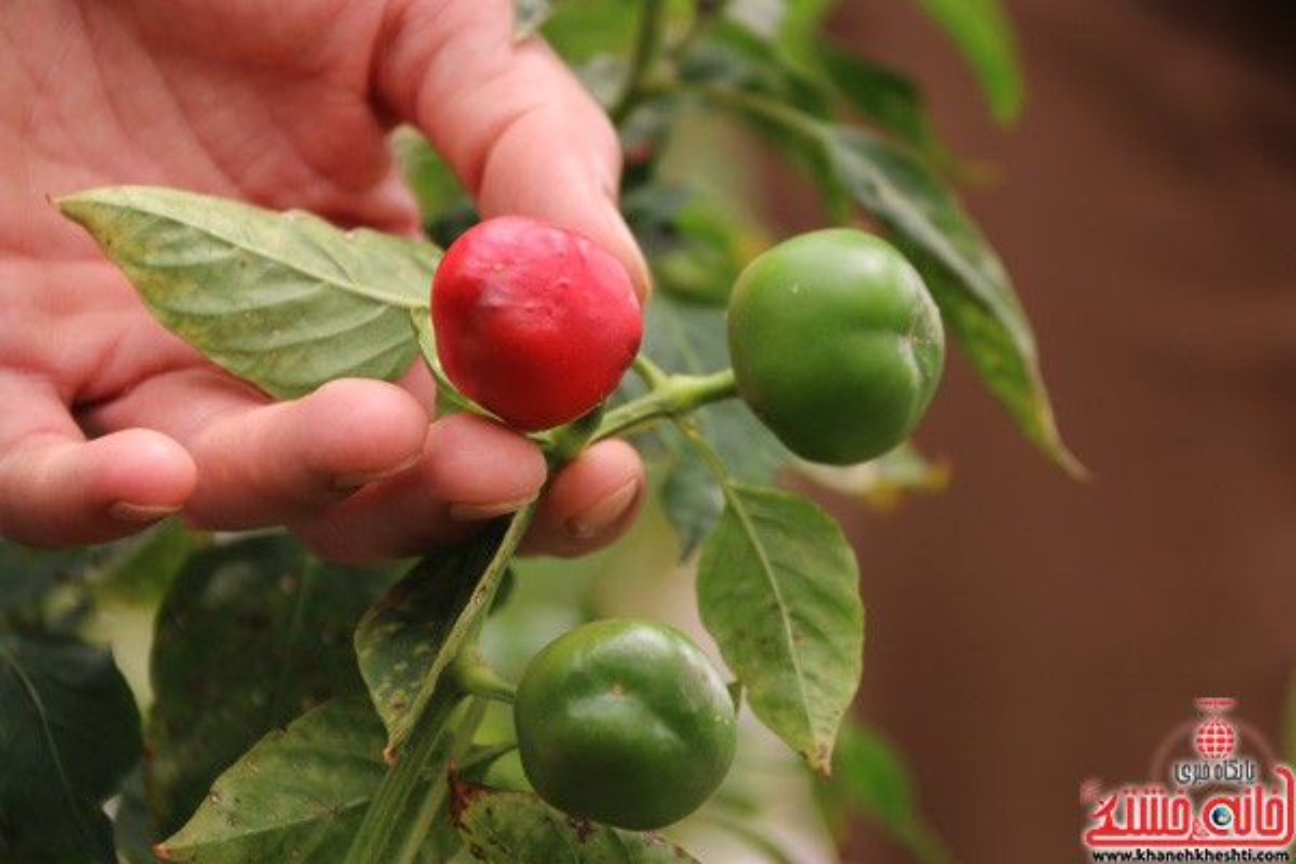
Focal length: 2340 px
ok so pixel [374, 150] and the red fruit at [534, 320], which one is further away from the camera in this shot It would be pixel [374, 150].
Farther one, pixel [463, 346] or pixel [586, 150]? Pixel [586, 150] is more distant.
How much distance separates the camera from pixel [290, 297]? The camera is 0.338 metres from pixel [290, 297].
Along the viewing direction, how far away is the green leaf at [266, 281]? Approximately 0.337 metres.
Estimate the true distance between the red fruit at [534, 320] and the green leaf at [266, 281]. roughly 0.045 metres
